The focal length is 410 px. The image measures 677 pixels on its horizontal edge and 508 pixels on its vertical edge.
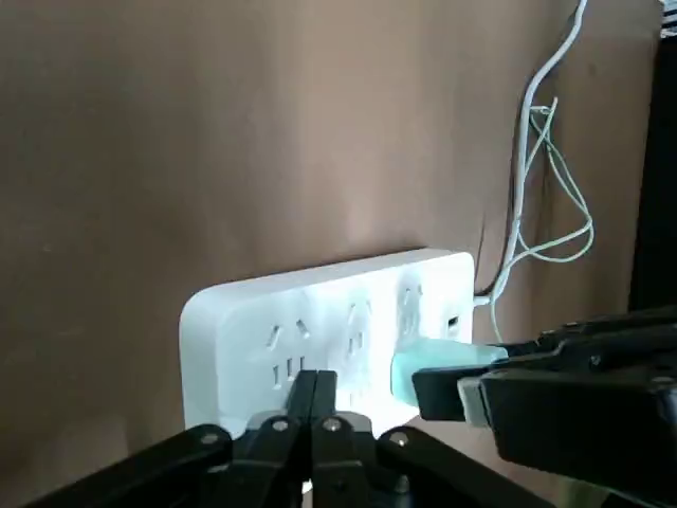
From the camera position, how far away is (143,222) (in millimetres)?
136

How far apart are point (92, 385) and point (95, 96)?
0.090 meters

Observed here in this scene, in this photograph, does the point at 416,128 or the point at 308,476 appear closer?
the point at 308,476

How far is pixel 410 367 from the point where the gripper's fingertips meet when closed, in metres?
0.058

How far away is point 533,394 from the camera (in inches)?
5.62

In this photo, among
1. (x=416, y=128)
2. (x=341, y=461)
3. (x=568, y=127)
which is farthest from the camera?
(x=568, y=127)

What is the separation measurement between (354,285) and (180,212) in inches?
2.97

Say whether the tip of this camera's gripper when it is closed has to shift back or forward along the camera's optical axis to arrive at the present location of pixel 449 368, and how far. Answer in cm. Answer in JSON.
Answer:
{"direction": "forward", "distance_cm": 2.4}

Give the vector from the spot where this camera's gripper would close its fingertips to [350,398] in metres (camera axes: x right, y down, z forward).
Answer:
(0.013, 0.010, 0.024)

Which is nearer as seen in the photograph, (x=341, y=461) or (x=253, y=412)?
(x=341, y=461)

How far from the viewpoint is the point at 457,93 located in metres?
0.283

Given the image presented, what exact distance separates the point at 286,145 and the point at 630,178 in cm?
92.9

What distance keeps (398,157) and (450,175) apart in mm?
63

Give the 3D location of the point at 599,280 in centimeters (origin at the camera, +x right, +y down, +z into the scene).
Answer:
(44.8, 3.6, 70.5)

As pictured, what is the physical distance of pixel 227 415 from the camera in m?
0.136

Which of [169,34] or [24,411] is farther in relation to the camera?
[169,34]

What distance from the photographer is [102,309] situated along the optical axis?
13.0 cm

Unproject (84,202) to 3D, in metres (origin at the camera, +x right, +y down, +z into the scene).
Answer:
(-0.077, -0.017, 0.123)

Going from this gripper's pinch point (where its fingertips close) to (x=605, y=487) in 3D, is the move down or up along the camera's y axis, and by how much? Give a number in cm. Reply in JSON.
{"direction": "down", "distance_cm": 2.2}

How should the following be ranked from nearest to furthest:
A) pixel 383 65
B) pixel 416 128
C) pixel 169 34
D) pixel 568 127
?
pixel 169 34
pixel 383 65
pixel 416 128
pixel 568 127

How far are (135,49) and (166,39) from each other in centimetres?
1.2

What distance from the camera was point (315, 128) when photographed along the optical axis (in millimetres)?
189

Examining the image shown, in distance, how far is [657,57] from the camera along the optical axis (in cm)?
92.8

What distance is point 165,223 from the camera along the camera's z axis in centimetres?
14.2

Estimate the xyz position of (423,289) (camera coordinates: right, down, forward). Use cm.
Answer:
(4.4, 1.5, 21.5)

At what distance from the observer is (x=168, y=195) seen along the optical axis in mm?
142

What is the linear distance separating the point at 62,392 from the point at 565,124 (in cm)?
53.5
